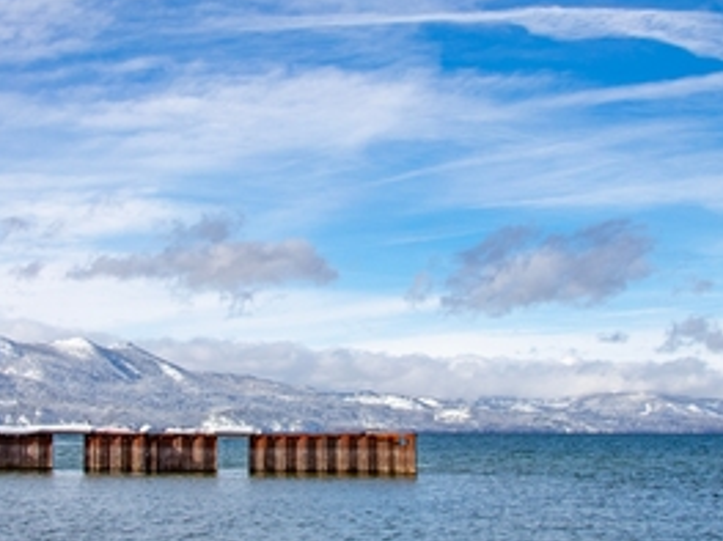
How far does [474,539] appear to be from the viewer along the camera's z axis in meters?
50.6

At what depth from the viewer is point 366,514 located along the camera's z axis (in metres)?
62.5

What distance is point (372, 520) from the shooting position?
59.2 meters

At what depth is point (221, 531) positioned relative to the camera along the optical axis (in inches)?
2056

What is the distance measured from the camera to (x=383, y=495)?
78.7 m

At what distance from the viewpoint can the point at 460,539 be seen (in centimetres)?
5052

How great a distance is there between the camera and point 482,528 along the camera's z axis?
56.0 m

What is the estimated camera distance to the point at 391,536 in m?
51.1

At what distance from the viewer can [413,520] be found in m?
59.8
